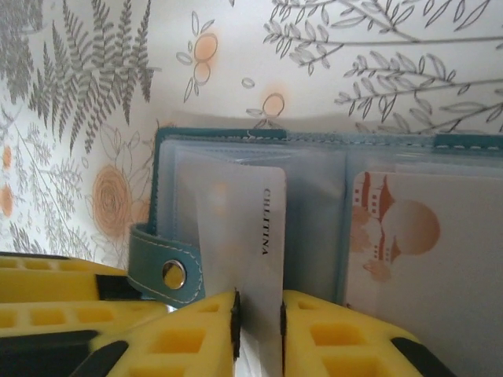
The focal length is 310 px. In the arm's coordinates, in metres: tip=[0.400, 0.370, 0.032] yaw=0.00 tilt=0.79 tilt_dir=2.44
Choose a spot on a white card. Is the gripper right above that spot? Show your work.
White card: pixel (236, 228)
Where the gripper would land: (257, 305)
Gap right in the image ≈ -0.001 m
Gap up in the image ≈ 0.024 m
Image right, in the arm's axes = (cos(yaw), sin(yaw)) = (cos(0.00), sin(0.00)) = (1.000, 0.000)
Image up, in the arm's axes = (-sin(yaw), cos(yaw)) = (0.000, 1.000)
Move = gap right · image right + gap up · image up = -0.001 · (1.000, 0.000) + 0.024 · (0.000, 1.000) = (-0.001, 0.024) m
Goal = tip + move = (0.400, 0.370) + (-0.001, 0.024) = (0.399, 0.394) m
Distance to move = √((-0.001)² + 0.024²) = 0.024 m
Lined up (within 0.02 m)? 0.024 ≥ 0.02, so no
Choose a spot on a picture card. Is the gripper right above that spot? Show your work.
Picture card: pixel (416, 236)
Where the gripper would land: (257, 305)
Gap right in the image ≈ 0.043 m
Gap up in the image ≈ 0.023 m
Image right, in the arm's axes = (cos(yaw), sin(yaw)) = (cos(0.00), sin(0.00)) = (1.000, 0.000)
Image up, in the arm's axes = (-sin(yaw), cos(yaw)) = (0.000, 1.000)
Move = gap right · image right + gap up · image up = 0.043 · (1.000, 0.000) + 0.023 · (0.000, 1.000) = (0.043, 0.023) m
Goal = tip + move = (0.400, 0.370) + (0.043, 0.023) = (0.443, 0.393) m
Distance to move = √(0.043² + 0.023²) = 0.049 m
Lined up (within 0.02 m)? 0.049 ≥ 0.02, so no
